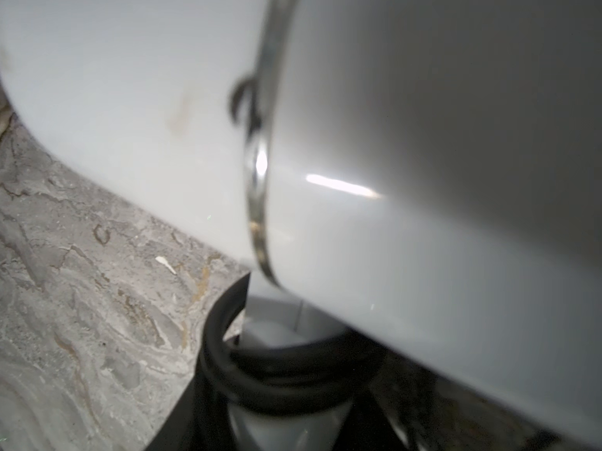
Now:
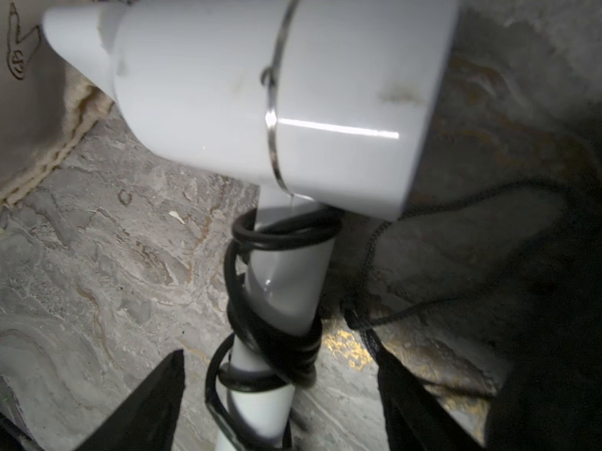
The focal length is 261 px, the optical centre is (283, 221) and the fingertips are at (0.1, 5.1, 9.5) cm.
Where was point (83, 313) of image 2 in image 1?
[63, 367]
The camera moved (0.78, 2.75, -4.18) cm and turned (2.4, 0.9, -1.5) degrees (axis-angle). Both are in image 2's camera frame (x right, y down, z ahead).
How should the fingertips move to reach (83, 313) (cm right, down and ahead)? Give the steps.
Match in image 1: (63, 367)
Lens distortion: small
With the camera's turn undone = (63, 367) rotated by (-2.4, -0.9, 1.5) degrees = (46, 378)
Parallax in y = 378 − 313 = 65 px
Pixels from centre = 378 − 221 = 157 px
Depth = (focal length × move down − pixels from centre × move ahead) / parallax = (261 × 2.75 − 157 × (-4.18)) / 65 = (717.75 − (-656.26)) / 65 = 1374.01 / 65 = 21.1 cm
Right of the camera ≈ -16.2 cm
Down from the camera ≈ 7.0 cm
Offset = (right, down, depth) − fingertips = (-16.2, 7.0, 21.1) − (0.1, 5.1, 9.5) = (-16.3, 1.9, 11.6) cm
Between the fingers? no
